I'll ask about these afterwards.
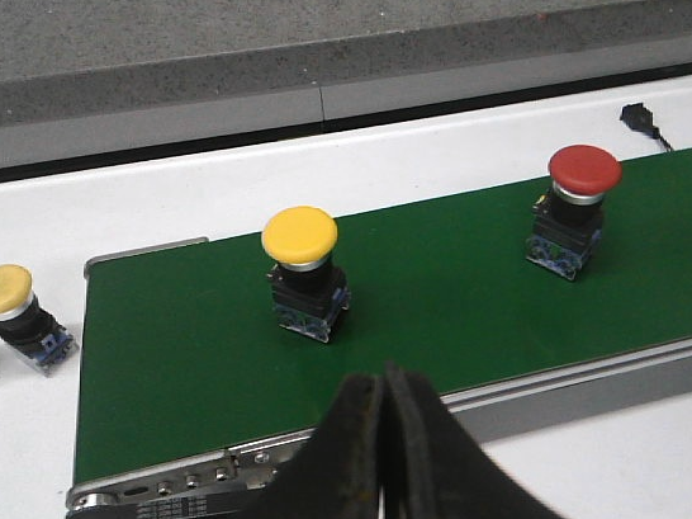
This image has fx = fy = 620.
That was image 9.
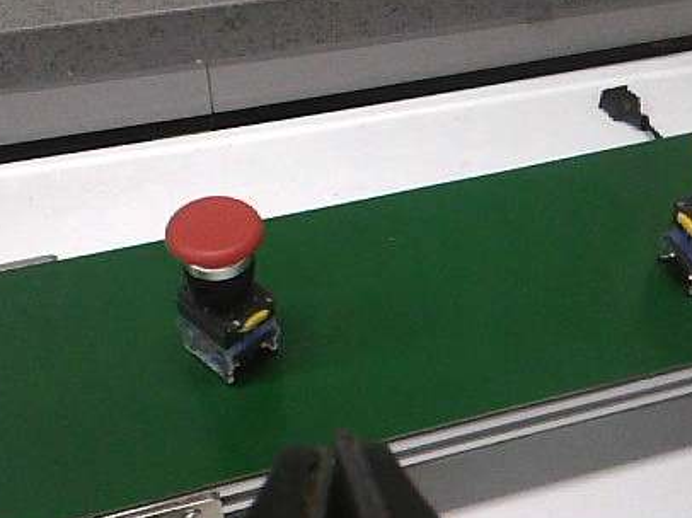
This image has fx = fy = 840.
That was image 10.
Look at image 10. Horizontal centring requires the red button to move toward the right.
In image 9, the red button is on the right.
